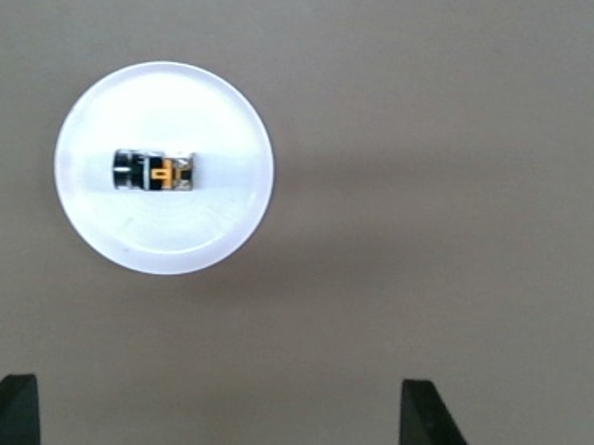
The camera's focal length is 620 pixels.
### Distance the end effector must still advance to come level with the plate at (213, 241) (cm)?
about 38.4 cm

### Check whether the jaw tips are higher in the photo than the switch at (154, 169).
no

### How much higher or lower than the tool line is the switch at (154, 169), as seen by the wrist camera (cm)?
up 2.0 cm

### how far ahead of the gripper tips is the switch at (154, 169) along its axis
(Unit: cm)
about 35.0 cm

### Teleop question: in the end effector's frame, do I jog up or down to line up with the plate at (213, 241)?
down

